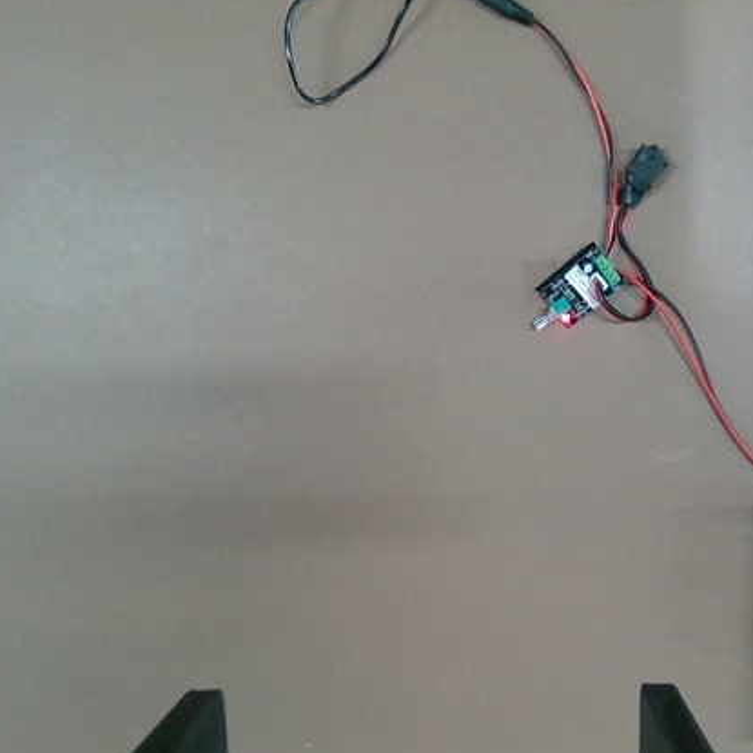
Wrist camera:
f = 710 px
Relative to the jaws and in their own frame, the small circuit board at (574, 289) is 7.1 cm right, 13.4 cm up and 31.7 cm forward.
